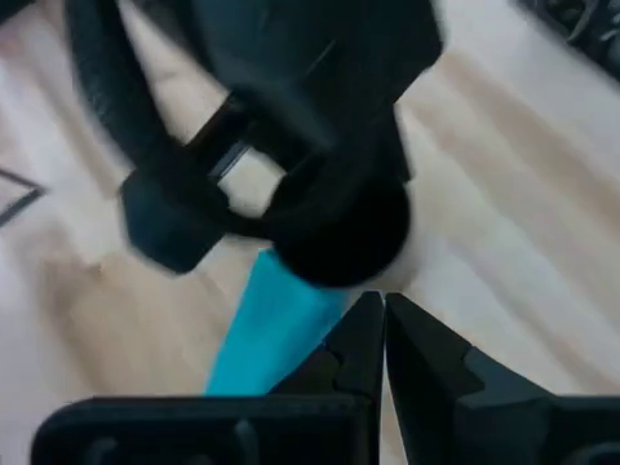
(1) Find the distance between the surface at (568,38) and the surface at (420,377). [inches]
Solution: Around 15 in.
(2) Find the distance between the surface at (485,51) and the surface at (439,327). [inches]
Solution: Around 14 in.
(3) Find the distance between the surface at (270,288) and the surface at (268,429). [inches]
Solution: Around 12 in.
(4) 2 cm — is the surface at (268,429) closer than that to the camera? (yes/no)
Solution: No.
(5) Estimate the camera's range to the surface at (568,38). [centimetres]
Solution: Around 33 cm.
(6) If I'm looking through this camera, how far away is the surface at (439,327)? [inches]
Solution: Around 3 in.
